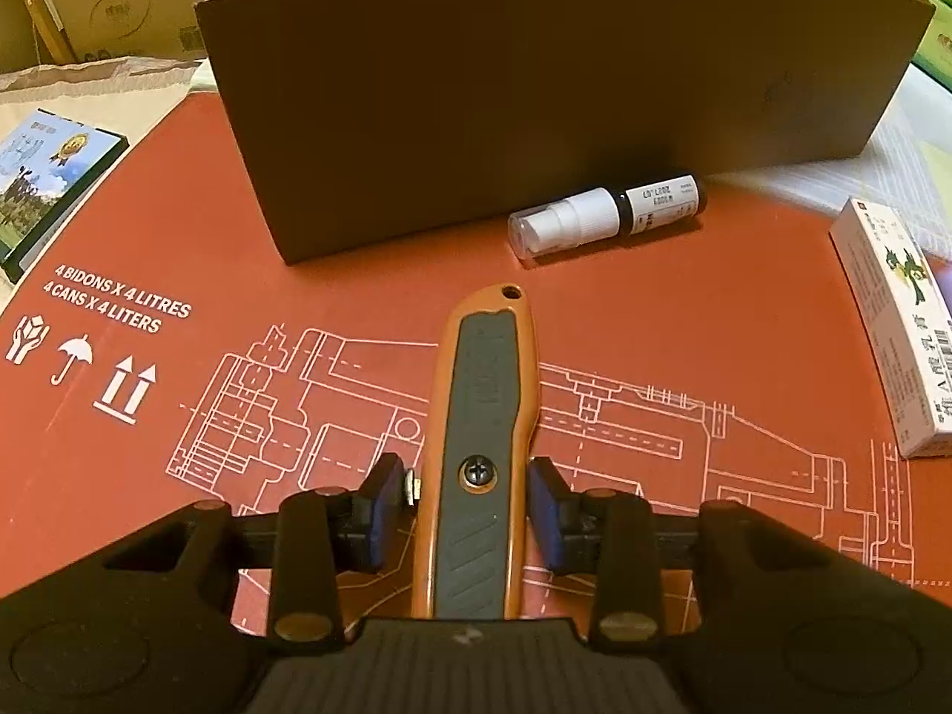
[request] If a crop mistakenly cut the part of the small green picture box at (26,186) out of the photo, which half was kept, left or right?
[reply] Right
[request] Between the small green picture box at (26,186) and the image centre, which has the larger pixel x-coordinate, the centre or the object?
[reply] The centre
